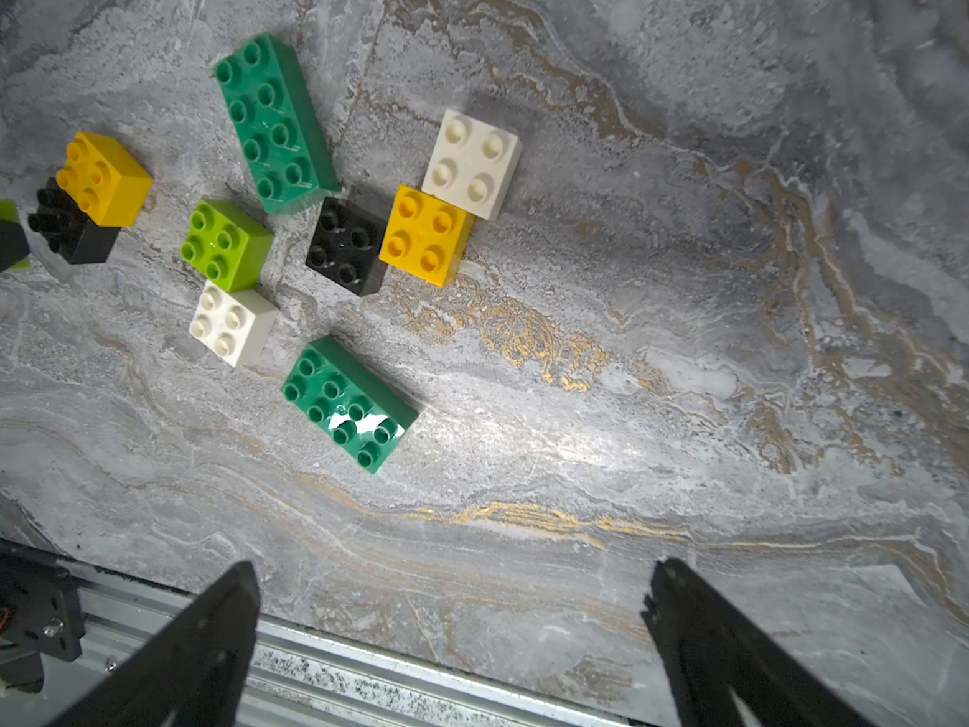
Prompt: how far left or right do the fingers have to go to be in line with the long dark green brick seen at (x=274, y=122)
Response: Looks like 8.6cm left.

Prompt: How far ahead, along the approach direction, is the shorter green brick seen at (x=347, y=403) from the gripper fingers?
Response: 11.1cm.

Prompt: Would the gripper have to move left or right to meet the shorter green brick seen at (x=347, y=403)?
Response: Confirmed: left.

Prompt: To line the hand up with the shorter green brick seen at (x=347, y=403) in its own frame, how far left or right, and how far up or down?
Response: It's 5.8cm left and 2.8cm down.

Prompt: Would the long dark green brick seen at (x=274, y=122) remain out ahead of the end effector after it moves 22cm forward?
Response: no

